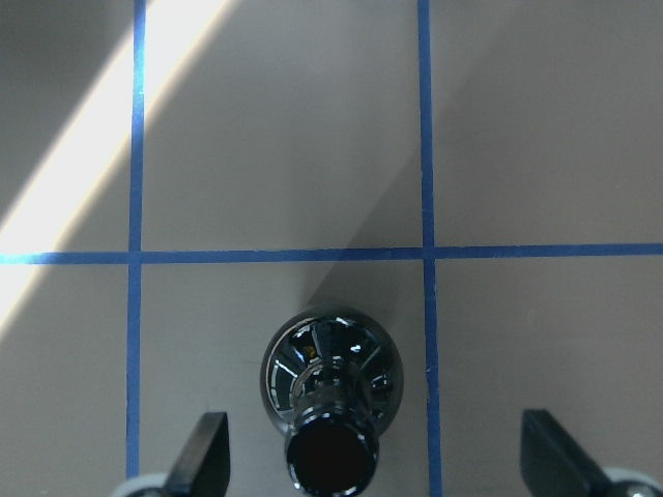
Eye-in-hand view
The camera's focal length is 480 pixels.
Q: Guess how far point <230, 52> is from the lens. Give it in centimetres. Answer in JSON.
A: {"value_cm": 40.1}
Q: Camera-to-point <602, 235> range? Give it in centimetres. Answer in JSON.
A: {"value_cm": 39.6}
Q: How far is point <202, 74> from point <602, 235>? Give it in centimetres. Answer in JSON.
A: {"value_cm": 35.9}
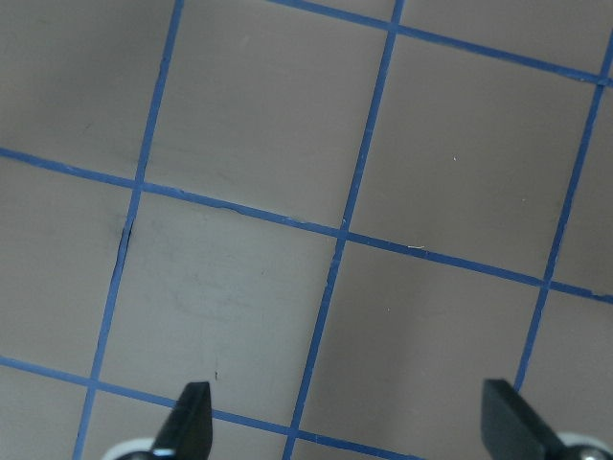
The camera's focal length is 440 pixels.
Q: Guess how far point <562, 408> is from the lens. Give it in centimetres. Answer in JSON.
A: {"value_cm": 51.6}
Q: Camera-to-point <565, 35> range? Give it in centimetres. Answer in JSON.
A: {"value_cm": 49.7}
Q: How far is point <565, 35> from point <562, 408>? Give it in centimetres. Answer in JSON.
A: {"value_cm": 42.8}
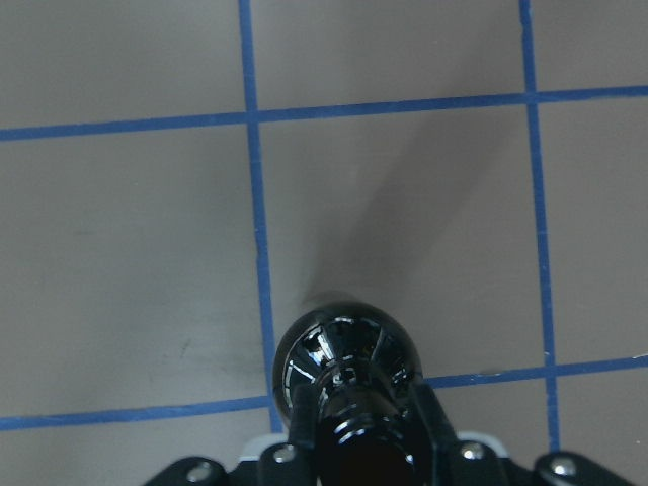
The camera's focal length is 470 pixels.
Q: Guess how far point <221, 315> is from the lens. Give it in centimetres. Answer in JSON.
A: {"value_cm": 39.1}
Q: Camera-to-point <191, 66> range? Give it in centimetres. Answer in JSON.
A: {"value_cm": 38.8}
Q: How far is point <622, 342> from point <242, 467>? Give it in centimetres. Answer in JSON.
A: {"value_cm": 40.8}
